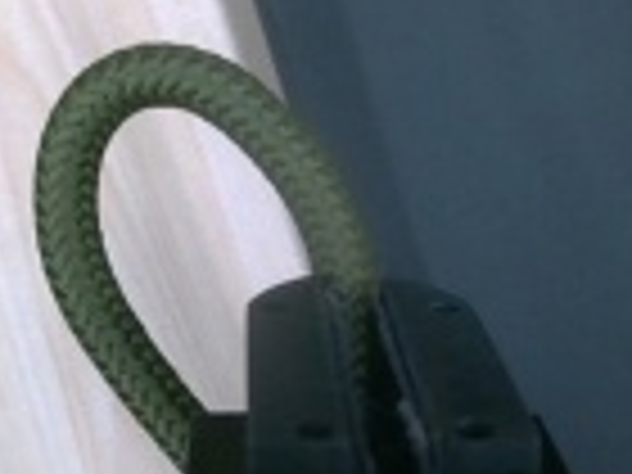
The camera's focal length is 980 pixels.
<question>Which is at less depth: the point at <408, 124> or the point at <449, 399>?</question>
<answer>the point at <449, 399></answer>
<question>How far back from the lens is the point at <471, 286>?</question>
<answer>about 0.225 meters</answer>
<question>How far does the camera sit from the point at <169, 259>?</question>
<answer>about 0.224 meters</answer>
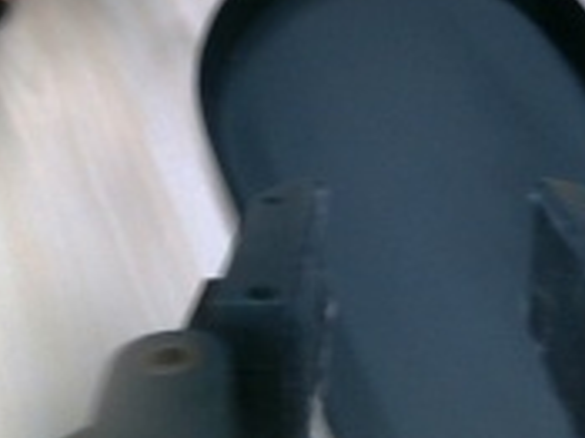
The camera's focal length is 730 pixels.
<question>Which is at less depth: the point at <228, 322> or the point at <58, 81>?</question>
<answer>the point at <228, 322></answer>
<question>How far back from the lens is the point at <145, 356>?</question>
<answer>about 0.073 meters</answer>
<question>How far does the camera sit from the point at <71, 295>?</question>
<answer>about 0.291 meters</answer>
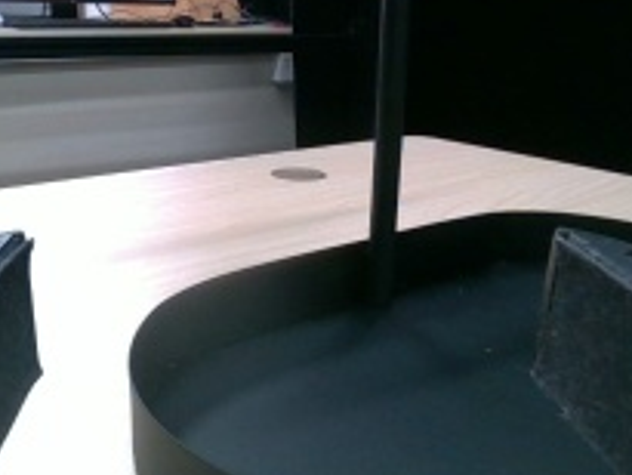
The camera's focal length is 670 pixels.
<question>Which is at less depth: the point at <251, 211> or the tray near <217, 470>?</question>
<answer>the tray near <217, 470></answer>
<question>How far back from the lens is the point at <510, 100>?</question>
<answer>about 1.196 meters</answer>
<question>How far does the camera sit from the point at <158, 384>?</question>
<answer>about 0.235 meters</answer>
